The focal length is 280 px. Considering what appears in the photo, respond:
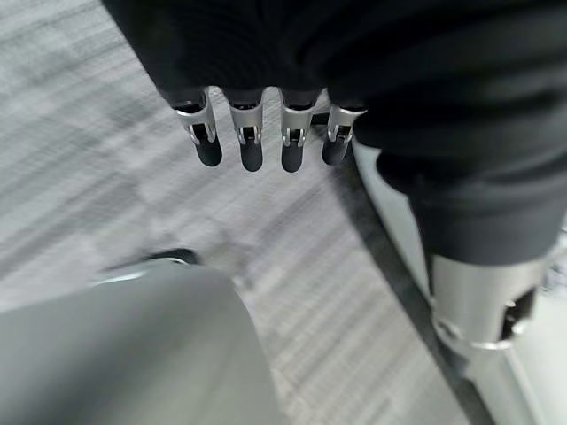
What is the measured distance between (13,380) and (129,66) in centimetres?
54.8

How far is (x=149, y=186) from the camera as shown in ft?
1.755

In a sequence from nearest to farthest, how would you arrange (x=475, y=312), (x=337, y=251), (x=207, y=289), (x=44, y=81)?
(x=475, y=312)
(x=207, y=289)
(x=44, y=81)
(x=337, y=251)

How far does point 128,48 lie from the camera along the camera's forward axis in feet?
1.689

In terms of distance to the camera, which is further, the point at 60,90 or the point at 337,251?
the point at 337,251

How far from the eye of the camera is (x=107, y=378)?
174 mm

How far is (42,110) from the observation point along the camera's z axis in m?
0.474

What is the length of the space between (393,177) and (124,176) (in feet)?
1.865

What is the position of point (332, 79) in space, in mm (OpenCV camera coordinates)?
(9, -32, 60)

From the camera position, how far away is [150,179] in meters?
0.535

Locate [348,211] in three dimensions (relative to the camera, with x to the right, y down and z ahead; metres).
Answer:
(0.148, -0.043, 0.685)

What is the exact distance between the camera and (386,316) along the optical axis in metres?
0.746

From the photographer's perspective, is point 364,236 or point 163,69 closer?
point 163,69

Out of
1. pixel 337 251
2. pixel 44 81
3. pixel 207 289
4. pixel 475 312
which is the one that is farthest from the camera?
pixel 337 251

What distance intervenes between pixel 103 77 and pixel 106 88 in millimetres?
21

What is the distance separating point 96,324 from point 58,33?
22.20 inches

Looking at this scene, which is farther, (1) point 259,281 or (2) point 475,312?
(1) point 259,281

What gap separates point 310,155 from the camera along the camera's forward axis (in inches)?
25.35

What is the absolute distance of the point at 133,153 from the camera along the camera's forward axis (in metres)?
0.524

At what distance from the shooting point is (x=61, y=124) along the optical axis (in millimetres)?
484

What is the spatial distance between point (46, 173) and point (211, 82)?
56.3cm

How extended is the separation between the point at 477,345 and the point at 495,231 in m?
0.037

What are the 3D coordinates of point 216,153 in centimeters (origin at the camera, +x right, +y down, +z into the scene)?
(-4.4, -4.5, 16.8)
